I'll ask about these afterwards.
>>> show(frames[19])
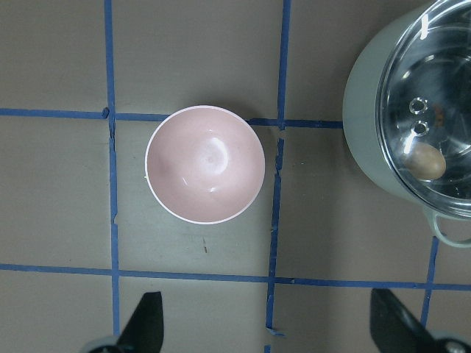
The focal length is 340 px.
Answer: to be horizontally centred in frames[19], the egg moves left.
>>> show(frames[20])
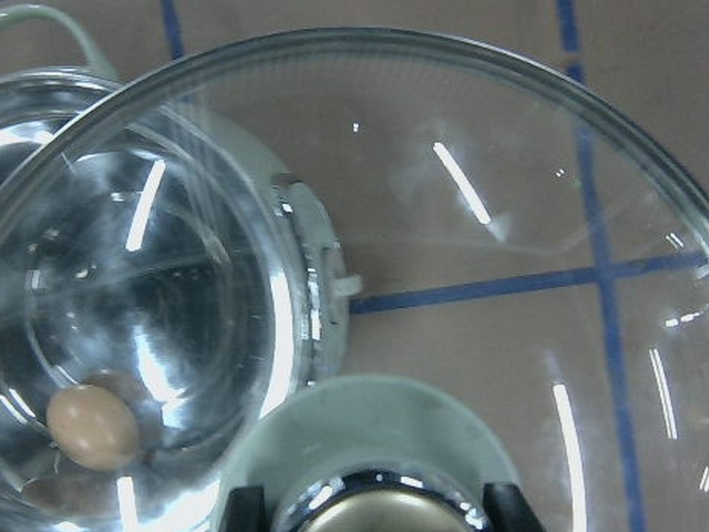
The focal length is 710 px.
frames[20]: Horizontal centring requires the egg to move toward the right.
